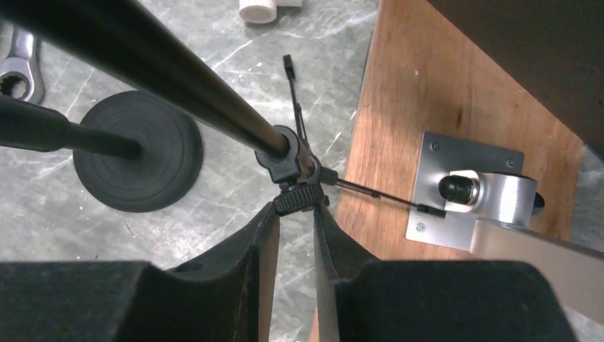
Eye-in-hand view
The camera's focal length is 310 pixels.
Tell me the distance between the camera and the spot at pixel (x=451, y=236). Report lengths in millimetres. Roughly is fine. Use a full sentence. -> The distance between the lens and the spot at pixel (x=451, y=236) is 279 mm.
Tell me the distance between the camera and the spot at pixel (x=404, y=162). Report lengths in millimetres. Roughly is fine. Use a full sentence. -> The distance between the lens and the spot at pixel (x=404, y=162) is 284 mm.
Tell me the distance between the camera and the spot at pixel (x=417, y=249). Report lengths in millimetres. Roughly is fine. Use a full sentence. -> The distance between the lens and the spot at pixel (x=417, y=249) is 280 mm.
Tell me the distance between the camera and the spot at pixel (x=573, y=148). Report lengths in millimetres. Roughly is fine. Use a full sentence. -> The distance between the lens and the spot at pixel (x=573, y=148) is 295 mm.
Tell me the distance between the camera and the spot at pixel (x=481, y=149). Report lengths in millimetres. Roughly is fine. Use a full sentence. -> The distance between the lens and the spot at pixel (x=481, y=149) is 286 mm.
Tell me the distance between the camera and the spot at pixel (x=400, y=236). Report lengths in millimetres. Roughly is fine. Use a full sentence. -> The distance between the lens and the spot at pixel (x=400, y=236) is 280 mm.
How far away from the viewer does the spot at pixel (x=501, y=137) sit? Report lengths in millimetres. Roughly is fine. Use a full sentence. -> The photo places the spot at pixel (x=501, y=137) at a depth of 291 mm.
